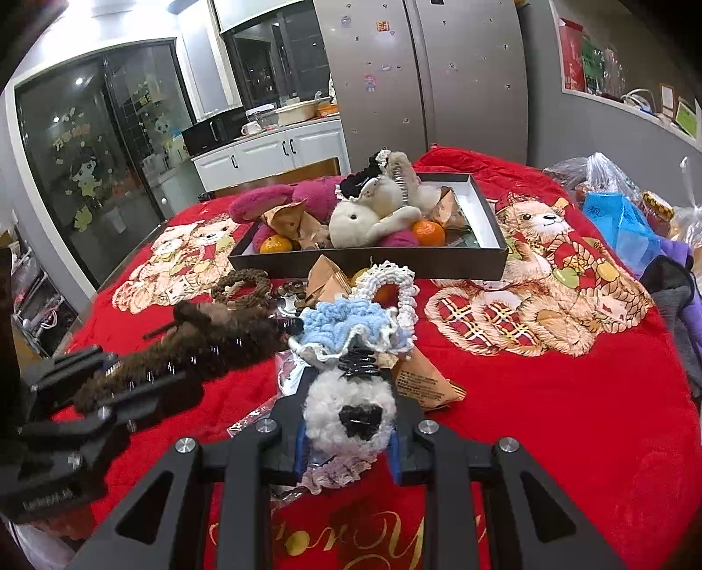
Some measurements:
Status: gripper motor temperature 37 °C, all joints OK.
[request] distance camera the spot at x=321, y=442
Tell me briefly.
[reply] 2.9 in.
[request] When you look at this photo, can you tell me which of the two, the spot at x=524, y=318 or the spot at x=318, y=91, is positioned farther away from the camera that took it? Tell me briefly.
[reply] Looks like the spot at x=318, y=91.
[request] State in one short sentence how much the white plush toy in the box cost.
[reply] I can't tell the plush toy's price from a photo.
[request] What's the camera's distance to the spot at x=315, y=80? Tell me briefly.
[reply] Somewhere near 60.3 in.
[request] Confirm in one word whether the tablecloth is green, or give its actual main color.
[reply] Red
[request] Is the spot @ x=349, y=413 farther from the camera than the spot at x=471, y=408, or is it the other way around? Answer in a sentence.
[reply] I think the spot at x=471, y=408.
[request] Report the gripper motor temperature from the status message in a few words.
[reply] It is 37 °C.
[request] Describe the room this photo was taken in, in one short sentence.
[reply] It is a home kitchen and dining area with white cabinets and a large fridge.
